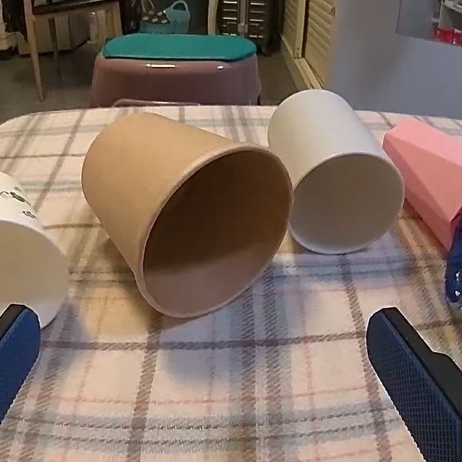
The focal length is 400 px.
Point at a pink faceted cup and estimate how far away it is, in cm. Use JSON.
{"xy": [445, 177], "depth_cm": 21.6}
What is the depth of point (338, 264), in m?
0.225
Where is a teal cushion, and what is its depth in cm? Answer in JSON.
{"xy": [179, 47], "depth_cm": 75.4}
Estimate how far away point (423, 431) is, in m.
0.068
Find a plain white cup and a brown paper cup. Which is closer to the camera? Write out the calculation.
Plain white cup: at (338, 184), depth ~ 20.7 cm
Brown paper cup: at (192, 219), depth ~ 24.3 cm
Comparison: 20.7 < 24.3
Closer: plain white cup
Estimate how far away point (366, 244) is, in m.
0.229
